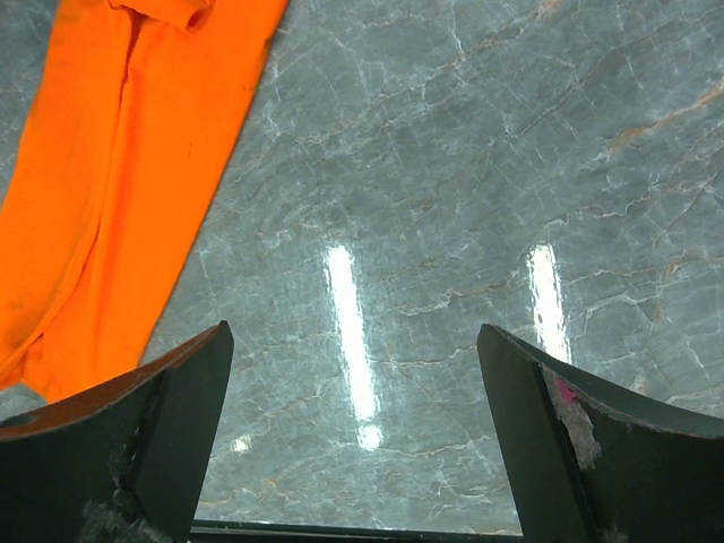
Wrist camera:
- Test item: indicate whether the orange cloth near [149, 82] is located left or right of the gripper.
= left
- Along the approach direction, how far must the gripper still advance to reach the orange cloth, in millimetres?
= 269
